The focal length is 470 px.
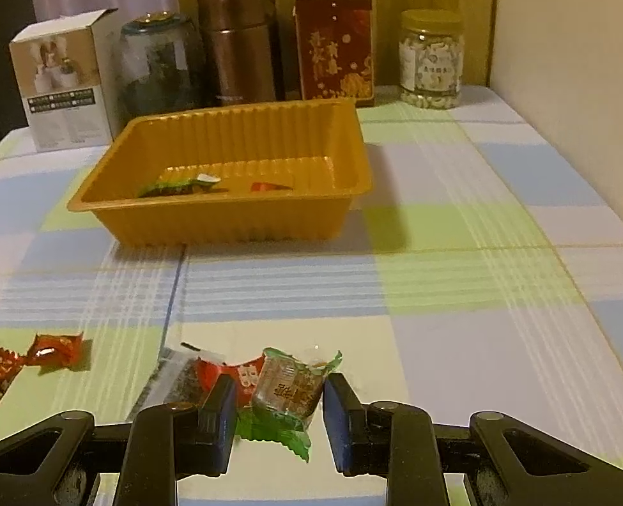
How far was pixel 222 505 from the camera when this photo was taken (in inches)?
9.63

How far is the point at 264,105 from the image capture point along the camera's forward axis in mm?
547

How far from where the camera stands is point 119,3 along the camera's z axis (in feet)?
4.451

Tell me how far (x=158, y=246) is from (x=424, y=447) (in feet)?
1.341

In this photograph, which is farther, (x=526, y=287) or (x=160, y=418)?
(x=526, y=287)

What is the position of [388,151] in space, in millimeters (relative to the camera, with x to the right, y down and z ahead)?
(96, -125, 576)

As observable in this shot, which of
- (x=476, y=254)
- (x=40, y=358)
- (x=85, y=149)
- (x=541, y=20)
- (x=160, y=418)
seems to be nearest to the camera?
(x=160, y=418)

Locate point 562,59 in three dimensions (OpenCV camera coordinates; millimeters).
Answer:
(335, -257, 533)

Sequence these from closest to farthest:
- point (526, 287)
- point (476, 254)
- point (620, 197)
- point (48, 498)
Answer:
point (48, 498)
point (526, 287)
point (476, 254)
point (620, 197)

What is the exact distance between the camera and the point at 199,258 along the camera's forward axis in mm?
430

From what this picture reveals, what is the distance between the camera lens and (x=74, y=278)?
41.0cm

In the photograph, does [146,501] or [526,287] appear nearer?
[146,501]

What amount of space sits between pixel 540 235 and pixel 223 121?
37.5cm

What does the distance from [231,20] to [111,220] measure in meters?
0.344

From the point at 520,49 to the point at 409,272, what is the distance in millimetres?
474

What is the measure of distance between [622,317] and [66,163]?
2.251 feet

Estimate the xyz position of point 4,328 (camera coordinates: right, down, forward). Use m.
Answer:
(-0.271, 0.065, 0.357)

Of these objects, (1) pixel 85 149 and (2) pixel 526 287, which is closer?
(2) pixel 526 287

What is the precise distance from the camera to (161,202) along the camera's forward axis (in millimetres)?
386

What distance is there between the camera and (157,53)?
1.948 feet

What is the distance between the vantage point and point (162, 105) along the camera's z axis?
637 mm

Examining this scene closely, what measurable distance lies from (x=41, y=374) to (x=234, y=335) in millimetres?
158

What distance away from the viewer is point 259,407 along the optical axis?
132 millimetres
